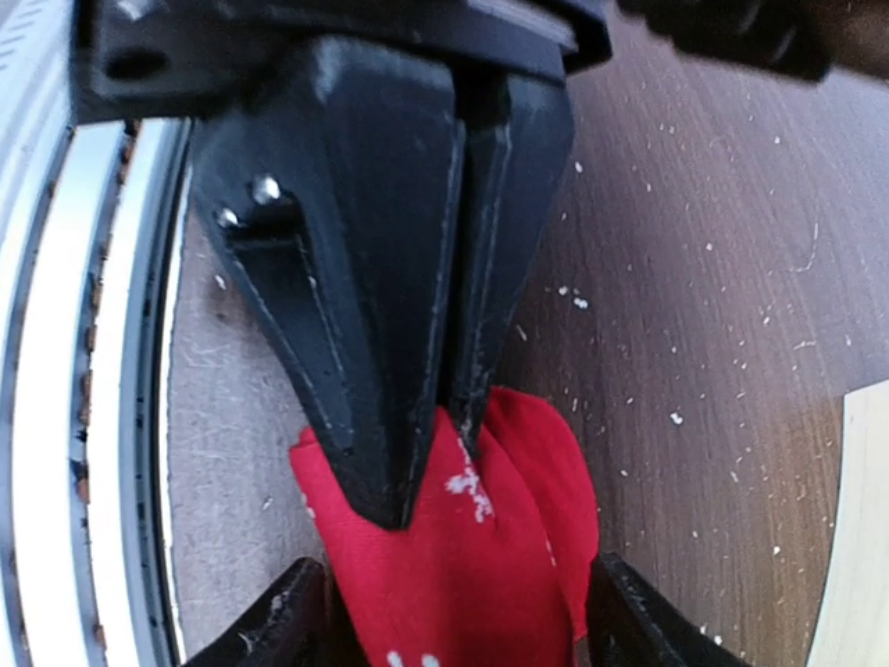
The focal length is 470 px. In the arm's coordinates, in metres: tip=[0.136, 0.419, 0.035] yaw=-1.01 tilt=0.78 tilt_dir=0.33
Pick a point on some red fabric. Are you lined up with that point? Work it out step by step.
Red fabric: pixel (474, 587)
Spot straight below the gripper: (458, 583)
Gap right in the image ≈ -0.002 m
Gap up in the image ≈ 0.002 m
Image right, in the arm's axes = (cos(yaw), sin(yaw)) = (cos(-1.01), sin(-1.01)) = (0.532, -0.847)
Image up, in the arm's axes = (-sin(yaw), cos(yaw)) = (0.847, 0.532)
Move = gap right × image right + gap up × image up = -0.002 × (0.532, -0.847) + 0.002 × (0.847, 0.532) = (0.001, 0.003) m
New position = tip + move = (0.136, 0.419) + (0.001, 0.003) = (0.137, 0.422) m
Length of the move = √(0.001² + 0.003²) = 0.003 m
Lined up (within 0.02 m)? 0.003 < 0.02, so yes
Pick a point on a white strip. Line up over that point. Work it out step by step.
White strip: pixel (90, 174)
Spot straight below the gripper: (458, 583)
Gap right in the image ≈ -0.124 m
Gap up in the image ≈ 0.115 m
Image right, in the arm's axes = (cos(yaw), sin(yaw)) = (cos(-1.01), sin(-1.01)) = (0.532, -0.847)
Image up, in the arm's axes = (-sin(yaw), cos(yaw)) = (0.847, 0.532)
Move = gap right × image right + gap up × image up = -0.124 × (0.532, -0.847) + 0.115 × (0.847, 0.532) = (0.031, 0.166) m
New position = tip + move = (0.136, 0.419) + (0.031, 0.166) = (0.167, 0.585) m
Length of the move = √(0.031² + 0.166²) = 0.169 m
Lined up to begin with (within 0.02 m)? 0.169 ≥ 0.02, so no
